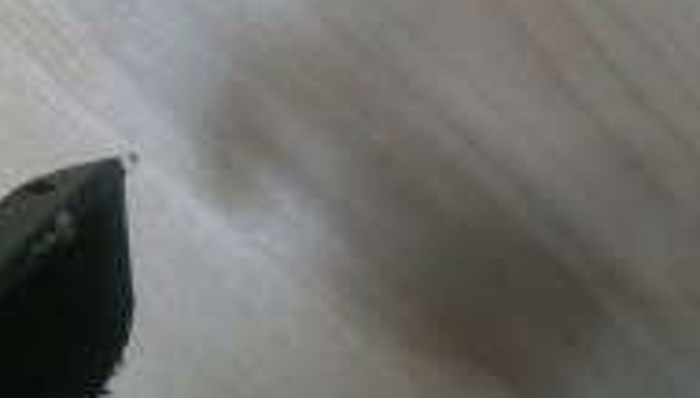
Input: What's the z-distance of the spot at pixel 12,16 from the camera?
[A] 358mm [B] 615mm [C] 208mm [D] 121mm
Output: D
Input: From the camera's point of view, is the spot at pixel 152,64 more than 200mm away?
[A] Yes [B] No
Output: B
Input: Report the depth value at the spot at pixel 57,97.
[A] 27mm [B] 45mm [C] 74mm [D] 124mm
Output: D
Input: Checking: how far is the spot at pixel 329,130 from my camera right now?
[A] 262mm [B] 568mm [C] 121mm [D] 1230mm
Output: C
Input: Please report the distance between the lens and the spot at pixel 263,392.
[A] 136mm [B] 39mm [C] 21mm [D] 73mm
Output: A
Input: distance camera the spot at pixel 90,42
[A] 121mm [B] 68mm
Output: A
